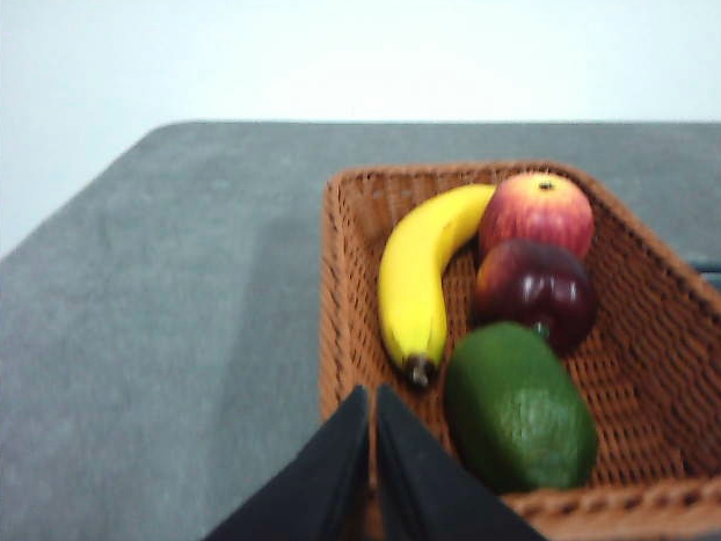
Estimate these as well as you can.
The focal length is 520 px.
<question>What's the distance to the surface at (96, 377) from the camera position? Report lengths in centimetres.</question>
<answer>Close to 30.2 cm.</answer>
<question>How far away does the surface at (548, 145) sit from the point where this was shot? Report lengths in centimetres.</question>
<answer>63.2 cm from the camera.</answer>
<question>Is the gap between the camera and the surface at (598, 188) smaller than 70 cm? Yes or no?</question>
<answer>yes</answer>
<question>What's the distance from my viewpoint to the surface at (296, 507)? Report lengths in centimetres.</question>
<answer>It's 7.4 cm away.</answer>
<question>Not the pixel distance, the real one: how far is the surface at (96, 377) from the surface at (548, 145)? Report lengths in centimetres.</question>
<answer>The distance is about 54.3 cm.</answer>
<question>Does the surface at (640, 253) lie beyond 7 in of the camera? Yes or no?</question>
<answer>yes</answer>
